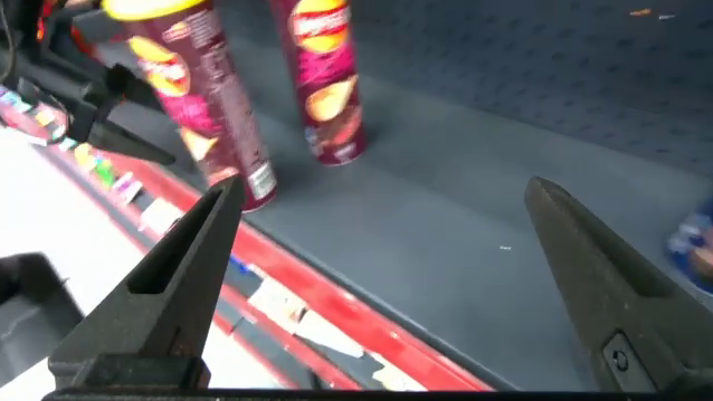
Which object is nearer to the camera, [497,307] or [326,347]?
[497,307]

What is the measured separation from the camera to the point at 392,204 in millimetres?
364

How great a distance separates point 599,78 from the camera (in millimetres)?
359

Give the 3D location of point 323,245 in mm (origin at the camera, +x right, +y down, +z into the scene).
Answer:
(-30, 42, 340)

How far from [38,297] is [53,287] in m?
0.028

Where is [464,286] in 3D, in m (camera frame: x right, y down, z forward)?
(0.087, 0.070, 0.299)

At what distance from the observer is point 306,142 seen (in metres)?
0.448

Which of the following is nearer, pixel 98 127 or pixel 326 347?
pixel 98 127

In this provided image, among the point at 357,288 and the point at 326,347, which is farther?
the point at 326,347

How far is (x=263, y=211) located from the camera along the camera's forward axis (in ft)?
1.241

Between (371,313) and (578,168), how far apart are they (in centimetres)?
26.2

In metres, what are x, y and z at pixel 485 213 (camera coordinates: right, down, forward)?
(0.121, 0.013, 0.346)

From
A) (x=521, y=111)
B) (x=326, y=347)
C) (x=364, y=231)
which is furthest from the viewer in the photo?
(x=326, y=347)

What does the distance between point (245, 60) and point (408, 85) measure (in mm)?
294

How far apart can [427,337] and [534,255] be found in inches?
4.70

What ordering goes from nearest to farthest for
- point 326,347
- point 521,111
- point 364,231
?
1. point 364,231
2. point 521,111
3. point 326,347

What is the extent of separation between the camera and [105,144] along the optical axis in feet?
1.198

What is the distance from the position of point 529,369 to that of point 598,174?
0.725 feet

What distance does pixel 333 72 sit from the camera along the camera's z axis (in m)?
0.327

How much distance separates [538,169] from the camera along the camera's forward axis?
1.247ft

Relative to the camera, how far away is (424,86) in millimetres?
489

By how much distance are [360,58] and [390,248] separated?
1.048 feet

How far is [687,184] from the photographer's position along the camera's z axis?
35.0 cm
